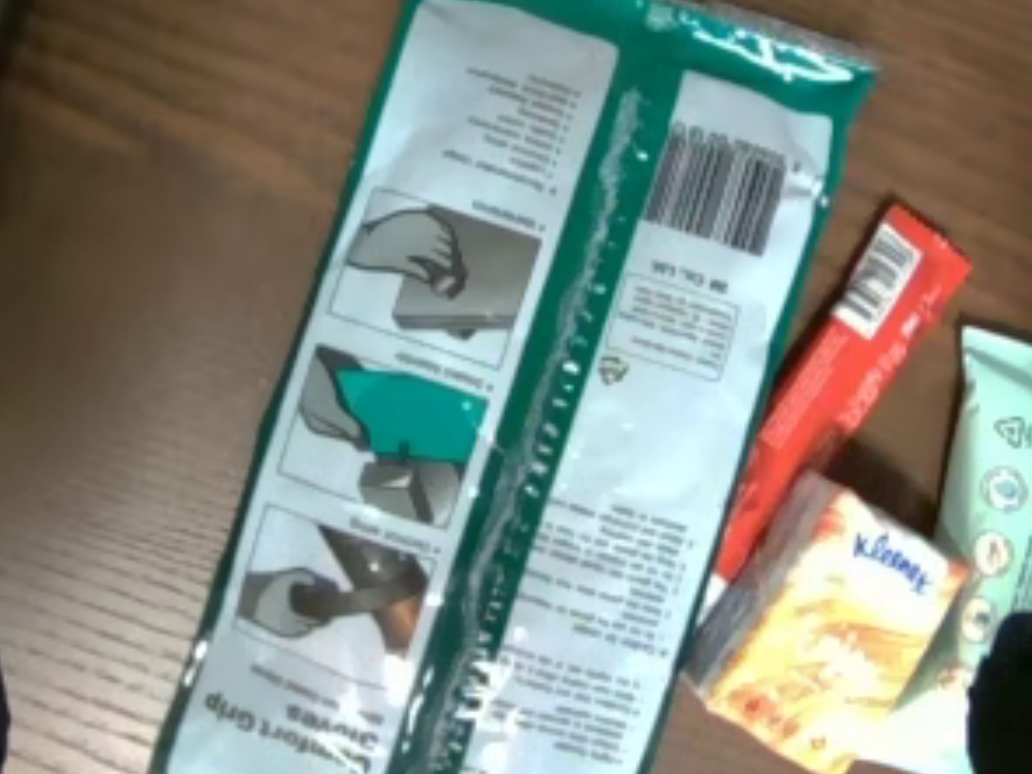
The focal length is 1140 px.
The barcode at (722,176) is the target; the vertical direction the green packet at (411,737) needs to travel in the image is up.
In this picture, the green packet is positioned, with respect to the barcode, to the left.
